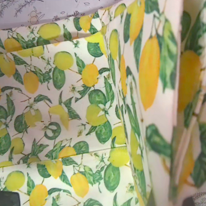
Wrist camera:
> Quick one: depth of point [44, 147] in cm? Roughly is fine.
It's about 28 centimeters away.
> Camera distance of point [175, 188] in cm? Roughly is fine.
About 8 centimeters.
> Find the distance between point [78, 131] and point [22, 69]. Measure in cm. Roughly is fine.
Around 10 centimeters.
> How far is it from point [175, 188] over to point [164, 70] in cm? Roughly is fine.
Looks like 4 centimeters.
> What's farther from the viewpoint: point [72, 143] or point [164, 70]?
That's point [72, 143].
